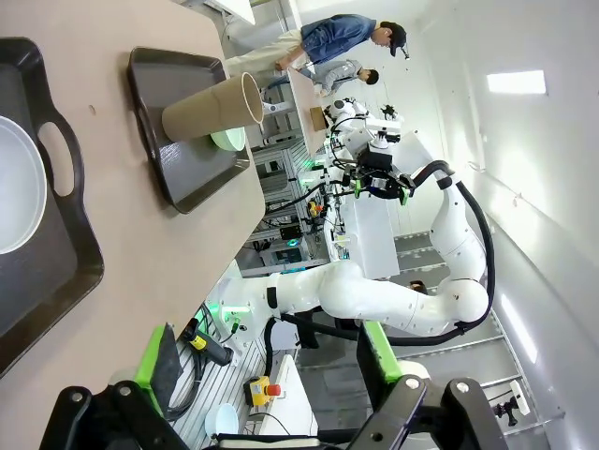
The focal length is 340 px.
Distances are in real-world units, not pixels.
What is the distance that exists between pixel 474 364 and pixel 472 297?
126.38 inches

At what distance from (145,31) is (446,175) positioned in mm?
742

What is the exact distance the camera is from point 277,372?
115.5cm

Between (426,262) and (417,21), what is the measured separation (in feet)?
11.353

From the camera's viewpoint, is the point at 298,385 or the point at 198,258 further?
the point at 298,385

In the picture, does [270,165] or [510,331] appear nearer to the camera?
[270,165]

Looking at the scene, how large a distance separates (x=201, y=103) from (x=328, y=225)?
88.35 inches

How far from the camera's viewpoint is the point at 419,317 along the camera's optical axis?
788mm

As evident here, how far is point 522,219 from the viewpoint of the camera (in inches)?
107.94

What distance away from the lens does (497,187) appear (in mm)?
3204

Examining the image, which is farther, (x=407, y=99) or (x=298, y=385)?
(x=407, y=99)

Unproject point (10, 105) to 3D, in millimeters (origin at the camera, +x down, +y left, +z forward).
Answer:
(-132, 293, 247)

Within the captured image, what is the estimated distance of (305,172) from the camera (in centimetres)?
257.4

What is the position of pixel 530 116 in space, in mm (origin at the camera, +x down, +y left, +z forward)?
(-955, -1970, 2219)

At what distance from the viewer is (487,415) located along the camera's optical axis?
2.81 inches

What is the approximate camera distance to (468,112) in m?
3.485

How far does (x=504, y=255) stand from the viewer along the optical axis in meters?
3.278

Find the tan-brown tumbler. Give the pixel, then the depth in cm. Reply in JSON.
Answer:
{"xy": [208, 105], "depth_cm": 49.7}
